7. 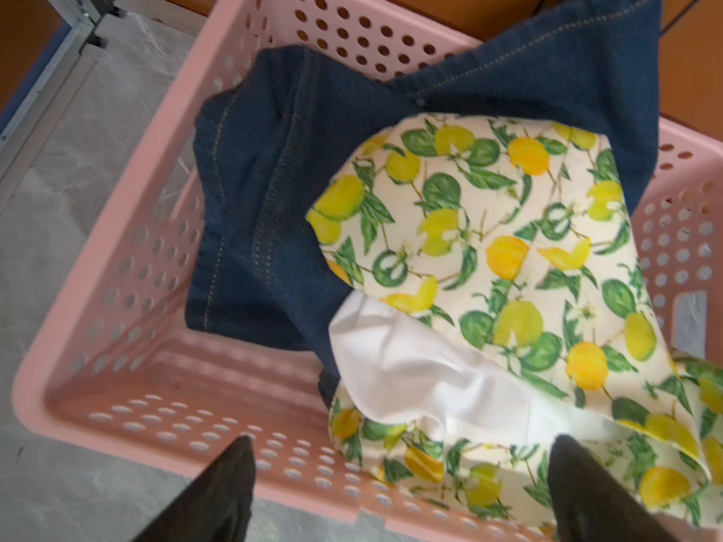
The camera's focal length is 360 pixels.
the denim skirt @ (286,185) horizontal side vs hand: Left.
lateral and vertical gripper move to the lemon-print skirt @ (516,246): Right by 0.060 metres; up by 0.006 metres.
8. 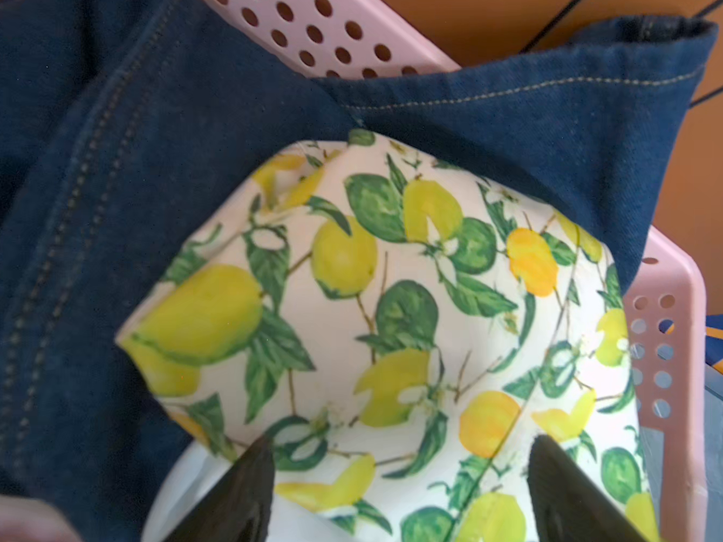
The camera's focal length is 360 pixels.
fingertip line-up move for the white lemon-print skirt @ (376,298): Left by 0.007 metres; up by 0.030 metres.
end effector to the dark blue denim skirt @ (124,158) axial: 0.039 metres.
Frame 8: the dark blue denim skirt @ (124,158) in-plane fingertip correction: Left by 0.075 metres; up by 0.064 metres.
